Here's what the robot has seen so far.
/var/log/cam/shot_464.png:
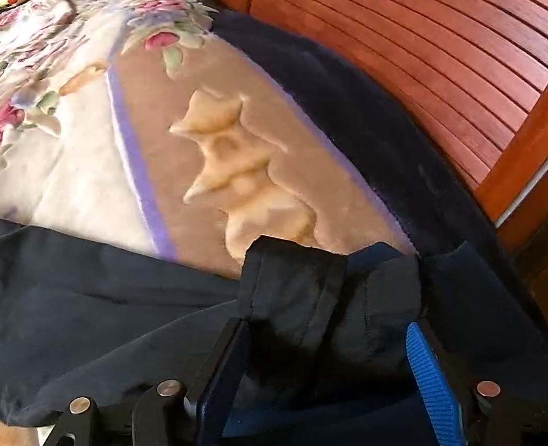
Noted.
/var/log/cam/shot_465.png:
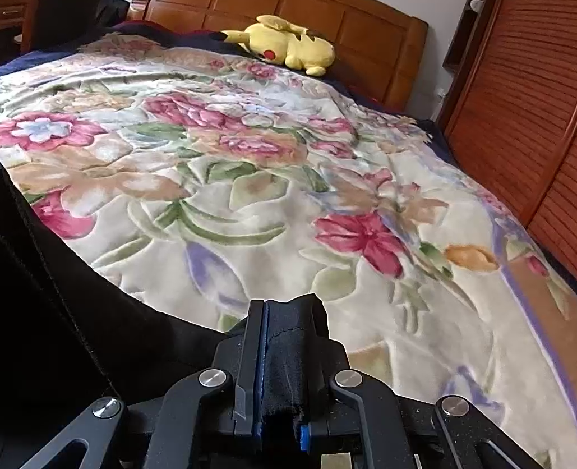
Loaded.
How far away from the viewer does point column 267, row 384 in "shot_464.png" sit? 11.4 centimetres
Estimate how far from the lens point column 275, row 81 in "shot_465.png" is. 123.5 centimetres
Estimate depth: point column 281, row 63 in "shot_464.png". 28.5 centimetres
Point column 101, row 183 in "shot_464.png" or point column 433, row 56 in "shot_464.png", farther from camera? Point column 433, row 56 in "shot_464.png"
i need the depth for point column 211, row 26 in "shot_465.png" 142.1 centimetres
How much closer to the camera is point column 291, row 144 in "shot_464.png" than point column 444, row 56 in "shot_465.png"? 134.9 centimetres
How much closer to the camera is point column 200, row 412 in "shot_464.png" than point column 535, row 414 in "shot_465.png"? 22.1 centimetres
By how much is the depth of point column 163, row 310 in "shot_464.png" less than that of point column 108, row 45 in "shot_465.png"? 90.7 centimetres
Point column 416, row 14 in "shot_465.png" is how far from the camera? 146.8 centimetres
